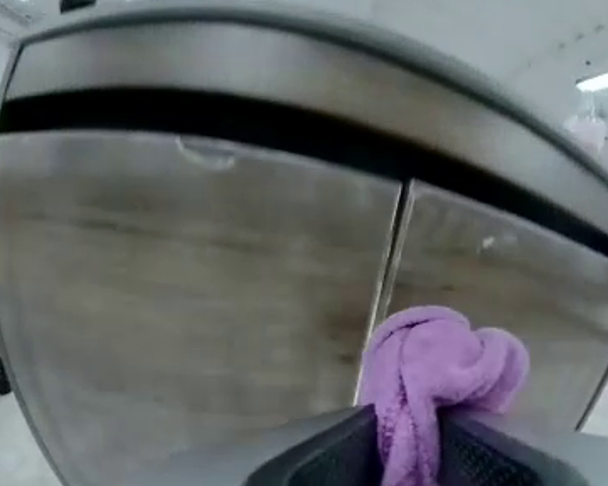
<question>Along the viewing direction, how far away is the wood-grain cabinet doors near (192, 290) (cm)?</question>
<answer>17.9 cm</answer>
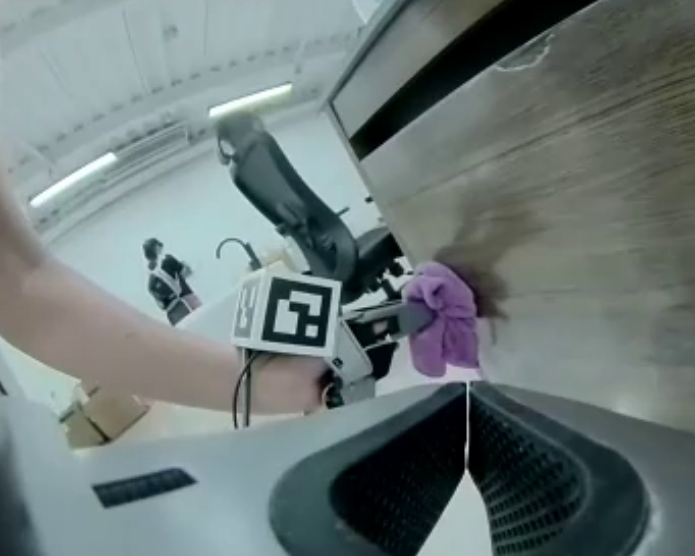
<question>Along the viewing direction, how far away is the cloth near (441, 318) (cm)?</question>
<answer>33.5 cm</answer>
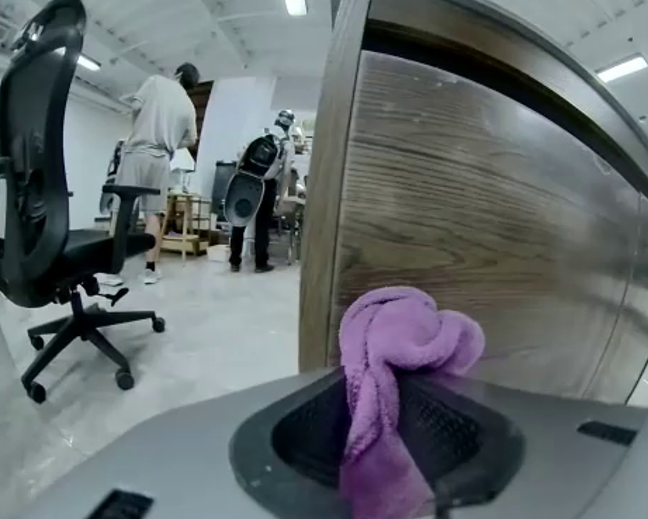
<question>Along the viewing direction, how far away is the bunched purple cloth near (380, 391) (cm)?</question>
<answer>8.7 cm</answer>
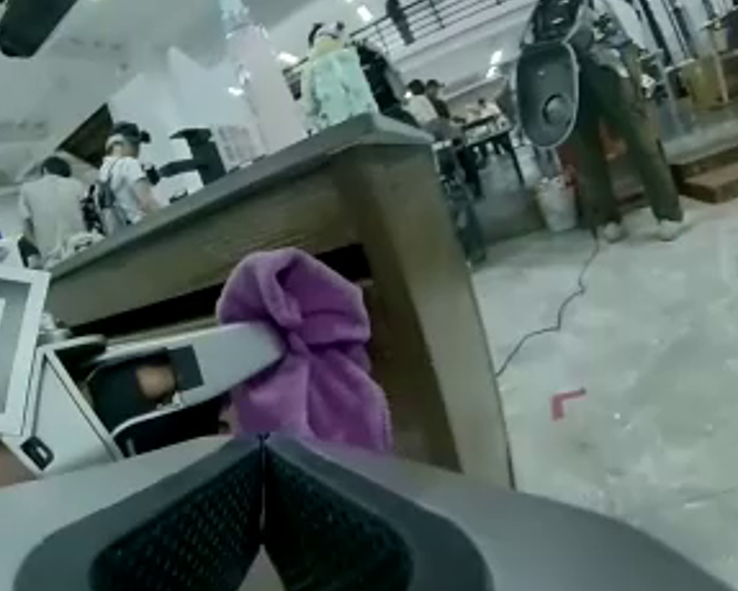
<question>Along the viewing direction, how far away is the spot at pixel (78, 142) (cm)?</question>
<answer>370.0 cm</answer>
